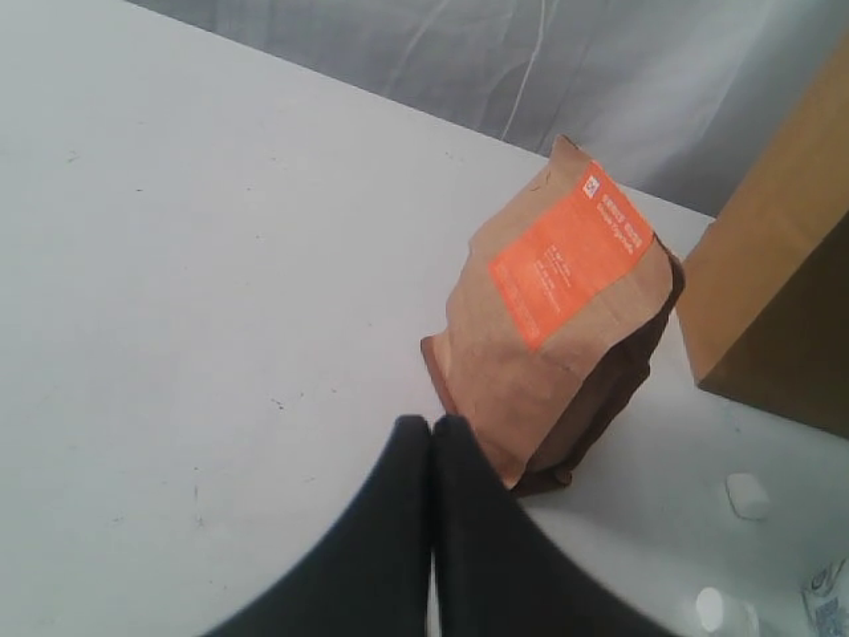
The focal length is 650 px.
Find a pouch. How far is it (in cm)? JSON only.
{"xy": [557, 320], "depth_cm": 33.1}
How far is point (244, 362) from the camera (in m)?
0.39
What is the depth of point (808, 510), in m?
0.47
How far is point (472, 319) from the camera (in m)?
0.39
